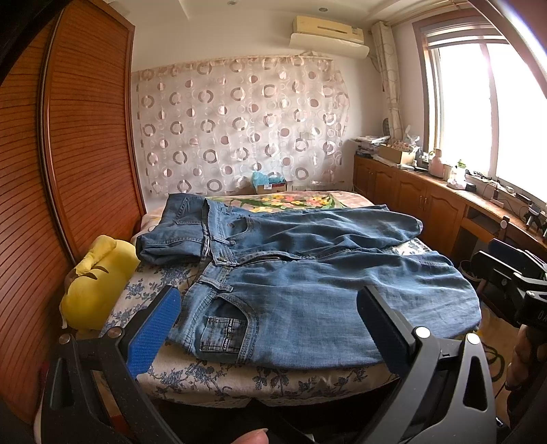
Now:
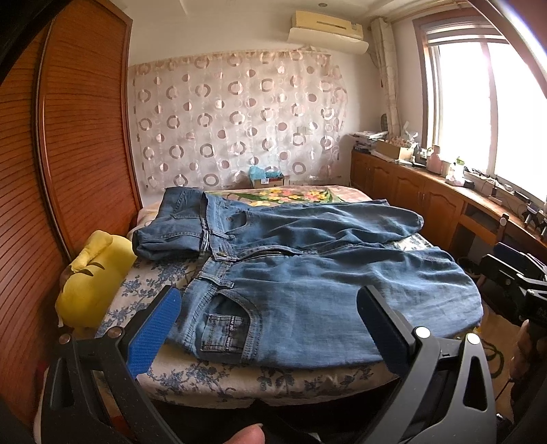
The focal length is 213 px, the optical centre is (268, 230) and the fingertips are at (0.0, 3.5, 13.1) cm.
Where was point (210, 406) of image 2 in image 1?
[208, 404]
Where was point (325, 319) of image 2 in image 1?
[320, 323]
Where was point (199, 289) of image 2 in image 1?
[199, 292]
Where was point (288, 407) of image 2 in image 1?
[286, 408]
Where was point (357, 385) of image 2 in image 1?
[351, 387]
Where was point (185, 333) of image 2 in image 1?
[184, 334]
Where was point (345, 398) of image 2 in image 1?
[340, 400]
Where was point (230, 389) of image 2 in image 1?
[227, 388]
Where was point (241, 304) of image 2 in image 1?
[240, 307]
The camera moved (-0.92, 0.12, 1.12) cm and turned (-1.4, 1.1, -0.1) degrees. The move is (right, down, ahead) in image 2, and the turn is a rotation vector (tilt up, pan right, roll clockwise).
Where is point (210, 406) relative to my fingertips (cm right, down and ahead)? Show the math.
Match in image 1: (208, 404)
Lens distortion: too large to triangulate
Depth by eye ≈ 18.7 cm
Right of the camera ≈ -7.1 cm
Down from the camera ≈ 21.7 cm
From the fingertips = (right, down, depth) − fingertips = (-7.1, 21.7, 18.7) − (0.0, 3.5, 13.1) = (-7.1, 18.2, 5.6) cm
Between the fingers? no
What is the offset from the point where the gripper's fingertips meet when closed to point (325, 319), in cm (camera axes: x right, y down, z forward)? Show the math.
Match in image 1: (320, 323)
Lens distortion: small
With the camera's turn undone = (320, 323) rotated by (1.4, -1.1, 0.1) degrees = (315, 317)
Disparity in x = 315 − 325 = -10 px
Pixels from centre = 315 − 268 = 47 px
Depth = (focal length × move right − pixels from centre × move ahead) ÷ disparity = (213 × (-0.92) − 47 × 1.12) ÷ (-10) = (-195.96 − 52.64) ÷ (-10) = -248.6 ÷ (-10) = 24.9 cm
Right of the camera ≈ 7.3 cm
Down from the camera ≈ 11.5 cm
From the fingertips = (right, down, depth) − fingertips = (7.3, 11.5, 24.9) − (0.0, 3.5, 13.1) = (7.3, 8.0, 11.8) cm
Between the fingers? no
